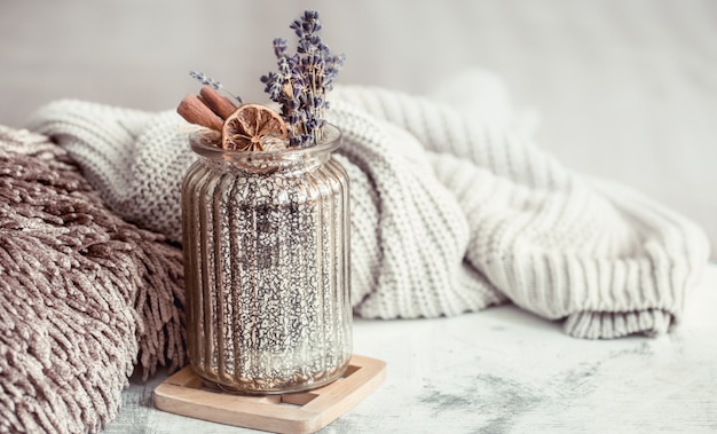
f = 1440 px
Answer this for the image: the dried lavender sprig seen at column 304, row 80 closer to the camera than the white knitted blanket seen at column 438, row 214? yes
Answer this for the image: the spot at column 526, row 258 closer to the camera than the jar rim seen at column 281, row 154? no
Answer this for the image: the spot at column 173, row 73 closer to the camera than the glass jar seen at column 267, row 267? no
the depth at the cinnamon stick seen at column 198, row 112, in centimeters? approx. 88.8 centimeters
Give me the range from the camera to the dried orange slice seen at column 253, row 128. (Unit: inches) approx. 35.0 inches
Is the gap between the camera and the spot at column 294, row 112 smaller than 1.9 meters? yes
